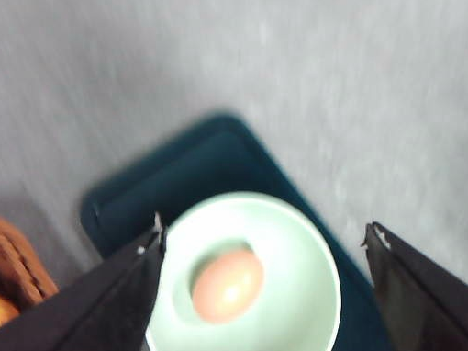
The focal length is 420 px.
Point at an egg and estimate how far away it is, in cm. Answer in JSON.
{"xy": [228, 284], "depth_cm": 32.8}
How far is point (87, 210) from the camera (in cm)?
35.3
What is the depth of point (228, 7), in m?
0.458
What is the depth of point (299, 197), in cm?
38.4
